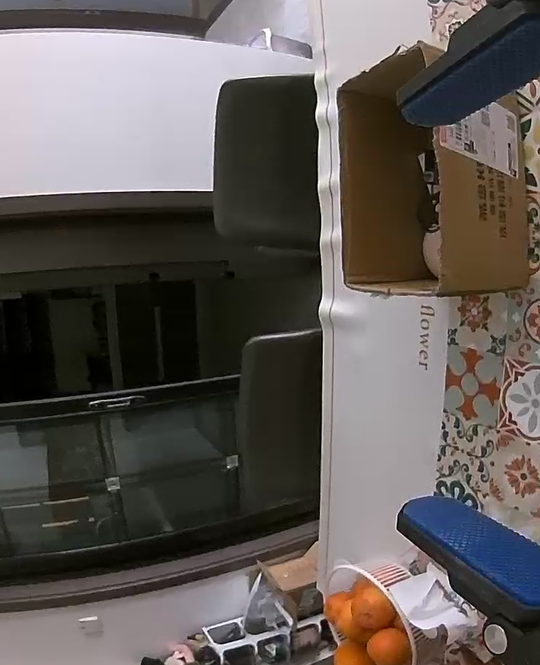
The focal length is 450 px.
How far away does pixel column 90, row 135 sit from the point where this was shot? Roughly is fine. ~1.3m
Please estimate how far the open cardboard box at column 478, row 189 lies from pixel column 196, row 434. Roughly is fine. ~1.6m
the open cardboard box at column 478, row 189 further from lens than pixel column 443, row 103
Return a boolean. true
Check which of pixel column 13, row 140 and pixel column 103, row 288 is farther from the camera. pixel column 103, row 288
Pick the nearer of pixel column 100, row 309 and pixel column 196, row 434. pixel column 196, row 434
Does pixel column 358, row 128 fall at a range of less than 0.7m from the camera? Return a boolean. true
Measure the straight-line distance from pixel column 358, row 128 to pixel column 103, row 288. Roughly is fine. ~3.1m
